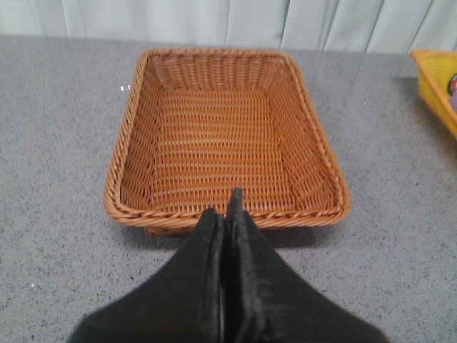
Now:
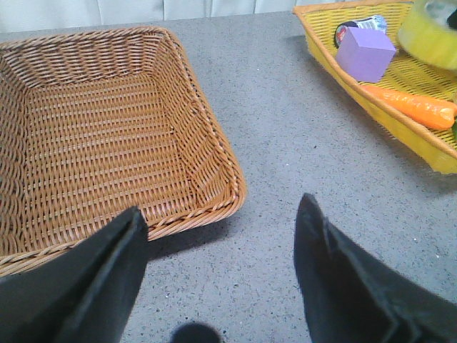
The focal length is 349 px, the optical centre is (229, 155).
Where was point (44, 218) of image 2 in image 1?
[168, 192]
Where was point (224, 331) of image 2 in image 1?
hidden
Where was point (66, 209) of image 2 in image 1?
[186, 189]
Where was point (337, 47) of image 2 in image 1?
[450, 94]
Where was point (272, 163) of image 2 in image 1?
[370, 190]
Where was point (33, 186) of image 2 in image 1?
[162, 165]
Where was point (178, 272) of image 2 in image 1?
hidden
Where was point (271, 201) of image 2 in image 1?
[366, 224]
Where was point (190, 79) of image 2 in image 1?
[304, 101]
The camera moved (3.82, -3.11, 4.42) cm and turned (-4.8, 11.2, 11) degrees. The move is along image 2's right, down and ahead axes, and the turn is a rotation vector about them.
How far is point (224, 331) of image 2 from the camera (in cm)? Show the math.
Match in image 1: hidden, so can't triangulate
Depth by eye ≈ 29.7 cm
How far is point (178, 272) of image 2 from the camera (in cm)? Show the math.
Match in image 1: hidden, so can't triangulate
Depth by eye ≈ 33.0 cm
